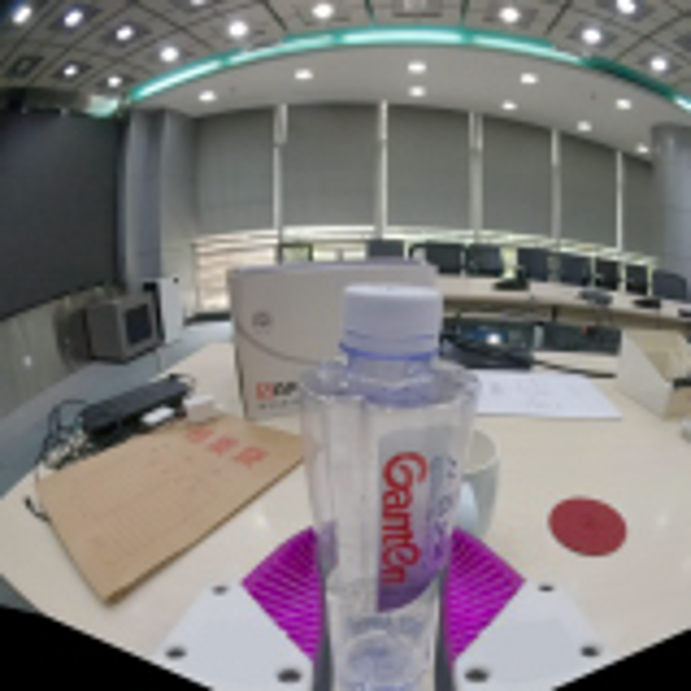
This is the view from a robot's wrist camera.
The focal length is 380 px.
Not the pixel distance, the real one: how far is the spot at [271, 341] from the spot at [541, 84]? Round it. About 15 ft
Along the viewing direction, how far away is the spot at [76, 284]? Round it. About 10 ft
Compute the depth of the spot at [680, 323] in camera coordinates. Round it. About 5 ft
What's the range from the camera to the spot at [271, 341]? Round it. About 2 ft
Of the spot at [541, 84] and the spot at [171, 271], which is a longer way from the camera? The spot at [171, 271]
